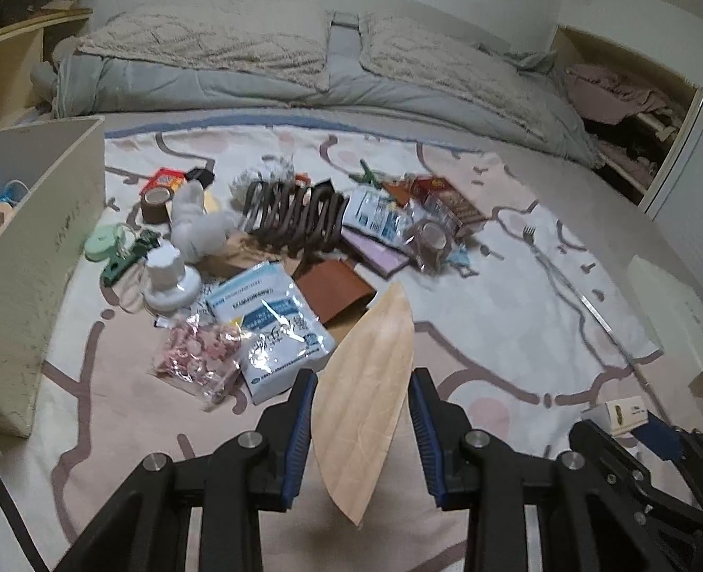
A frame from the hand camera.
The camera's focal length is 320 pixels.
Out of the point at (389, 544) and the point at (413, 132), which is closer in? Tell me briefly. Should be the point at (389, 544).
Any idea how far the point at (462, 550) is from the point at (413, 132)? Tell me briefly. Somewhere around 79.1 centimeters.
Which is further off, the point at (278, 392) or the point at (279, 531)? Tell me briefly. Probably the point at (278, 392).
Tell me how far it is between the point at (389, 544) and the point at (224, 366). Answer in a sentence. It's about 14.8 centimeters.
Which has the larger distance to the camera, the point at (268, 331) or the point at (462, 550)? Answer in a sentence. The point at (268, 331) is further.
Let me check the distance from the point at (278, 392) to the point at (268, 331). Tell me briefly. ~4.2 centimeters
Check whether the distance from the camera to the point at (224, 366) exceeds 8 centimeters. yes
